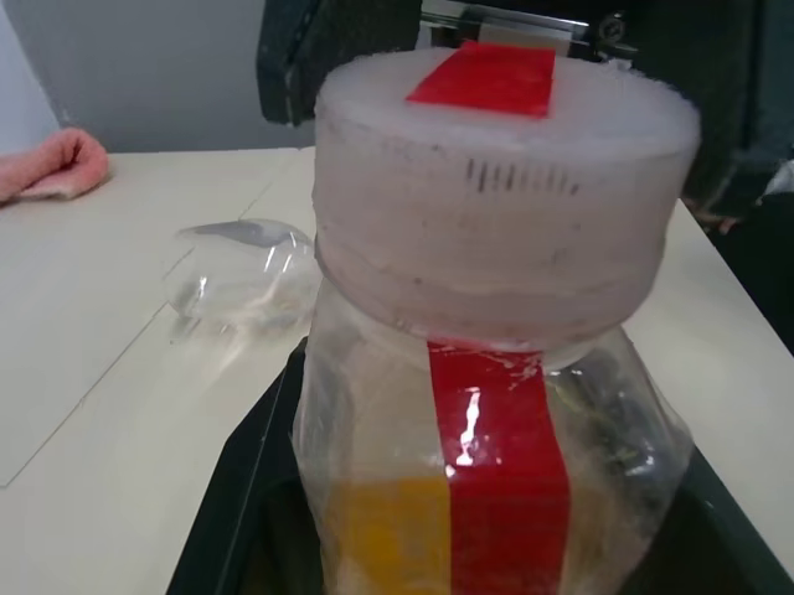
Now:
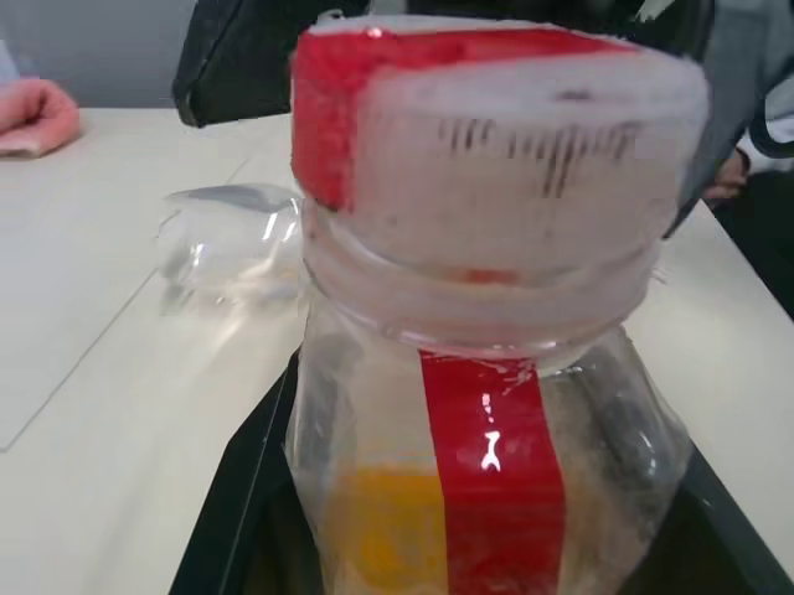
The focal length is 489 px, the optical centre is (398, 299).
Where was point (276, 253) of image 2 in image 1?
[276, 284]
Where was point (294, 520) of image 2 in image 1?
on the gripper
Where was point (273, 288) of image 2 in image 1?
[273, 316]
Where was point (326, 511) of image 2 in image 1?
moved
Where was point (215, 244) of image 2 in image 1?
[219, 277]
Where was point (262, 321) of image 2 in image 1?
[262, 346]
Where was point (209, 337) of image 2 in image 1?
[212, 363]
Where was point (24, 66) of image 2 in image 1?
[64, 118]
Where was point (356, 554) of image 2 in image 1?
moved
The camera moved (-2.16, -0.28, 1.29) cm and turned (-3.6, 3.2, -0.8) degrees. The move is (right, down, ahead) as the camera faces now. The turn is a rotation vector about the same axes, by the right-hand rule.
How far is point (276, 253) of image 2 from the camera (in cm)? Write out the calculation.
Same point in image 1: (276, 284)
Lens distortion: small
Without the rotation = (276, 284) rotated by (3.6, -3.2, 0.8) degrees = (246, 251)
Shift in x = 246 − 276 = -30 px
Pixels from centre = 246 − 398 = -152 px
Depth = (focal length × move right − pixels from centre × move ahead) ÷ shift = (489 × (-2.16) − (-152) × 1.29) ÷ (-30) = (-1056.24 − (-196.08)) ÷ (-30) = -860.16 ÷ (-30) = 28.7 cm
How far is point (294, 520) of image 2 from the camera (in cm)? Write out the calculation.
Same point in image 1: it moves with the camera, so can't triangulate
Depth ≈ 6.2 cm
